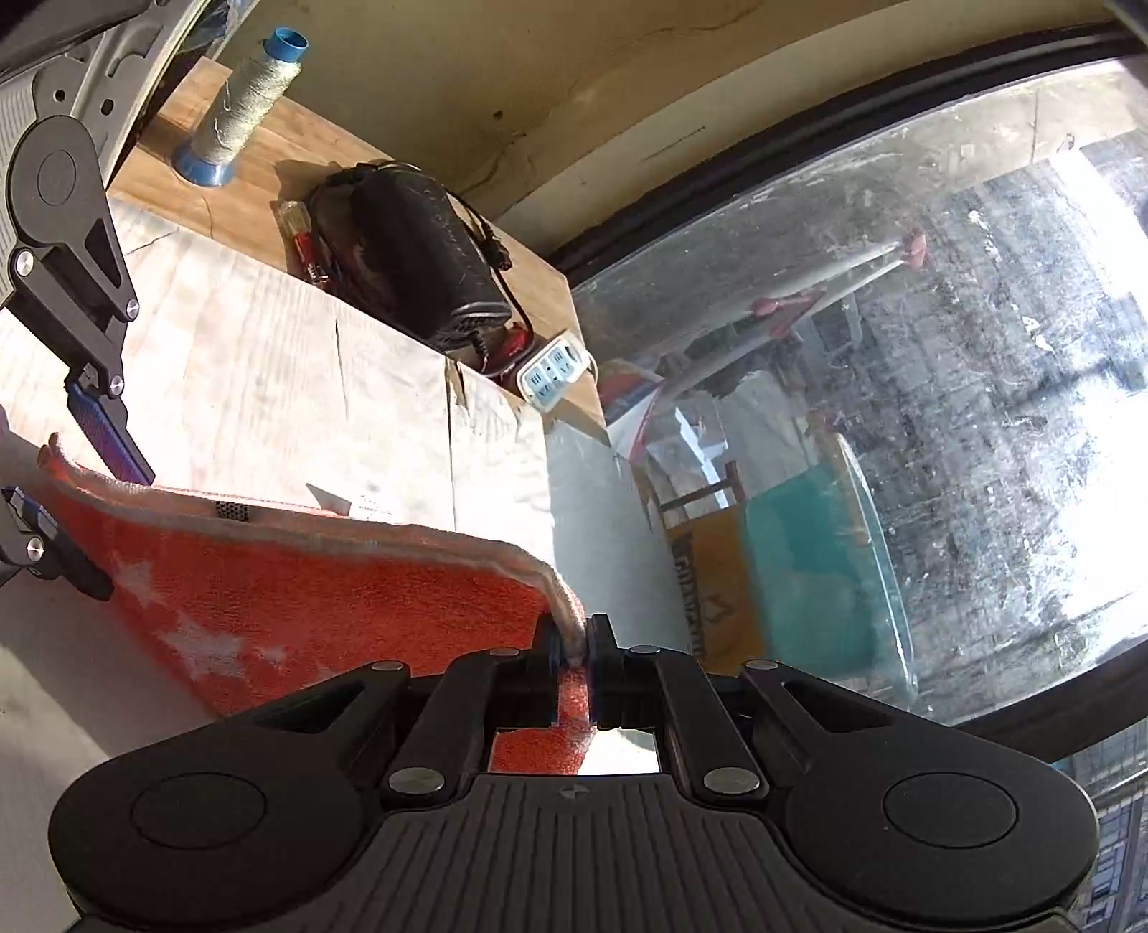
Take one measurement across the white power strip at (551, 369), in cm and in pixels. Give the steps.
True size ~ 4.9 cm
Opposite edges: (535, 353), (568, 386)
Apparent size = sqrt((568 - 535)**2 + (386 - 353)**2) = 47 px
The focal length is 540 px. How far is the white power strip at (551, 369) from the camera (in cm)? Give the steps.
Depth = focal length * true size / apparent size = 540 * 4.9 / 47 = 56.3 cm
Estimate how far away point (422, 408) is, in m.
0.347
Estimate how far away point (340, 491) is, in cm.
26.8
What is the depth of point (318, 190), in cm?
36.5
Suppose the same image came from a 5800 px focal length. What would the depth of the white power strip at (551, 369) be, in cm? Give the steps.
Depth = focal length * true size / apparent size = 5800 * 4.9 / 47 = 604.7 cm
